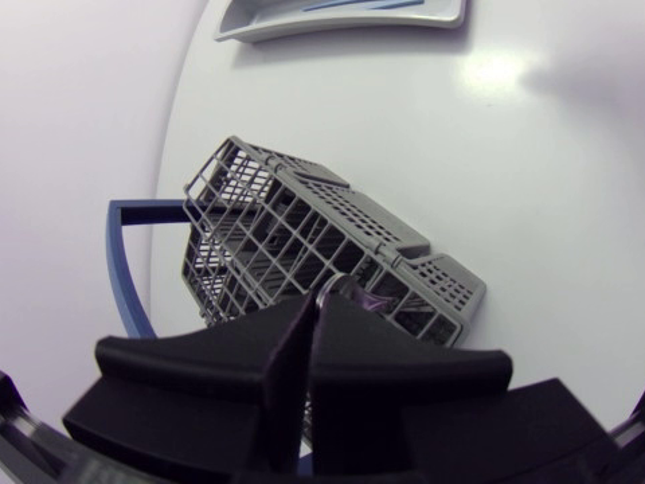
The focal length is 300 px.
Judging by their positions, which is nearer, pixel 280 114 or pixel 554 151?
pixel 554 151

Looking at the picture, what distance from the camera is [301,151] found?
33.7 centimetres

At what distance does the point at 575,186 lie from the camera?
174 mm

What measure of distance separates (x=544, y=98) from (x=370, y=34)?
0.652 ft

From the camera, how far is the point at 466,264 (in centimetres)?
23.4

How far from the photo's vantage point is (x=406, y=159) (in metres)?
0.263

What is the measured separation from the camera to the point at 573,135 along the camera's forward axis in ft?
0.561

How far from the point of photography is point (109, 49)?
408 mm

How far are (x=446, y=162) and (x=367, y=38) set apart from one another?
170 millimetres

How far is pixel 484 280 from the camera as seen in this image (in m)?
0.225

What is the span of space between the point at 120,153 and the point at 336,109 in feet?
1.572

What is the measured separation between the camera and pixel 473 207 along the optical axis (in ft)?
0.750

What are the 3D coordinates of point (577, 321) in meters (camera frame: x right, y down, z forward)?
(0.202, 0.069, 0.174)

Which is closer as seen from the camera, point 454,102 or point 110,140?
point 454,102

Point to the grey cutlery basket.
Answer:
[315,221]

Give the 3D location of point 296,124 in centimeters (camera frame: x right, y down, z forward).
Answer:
(-3.2, -13.9, 34.1)

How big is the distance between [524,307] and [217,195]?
0.266 metres

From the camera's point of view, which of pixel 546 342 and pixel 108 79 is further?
pixel 108 79
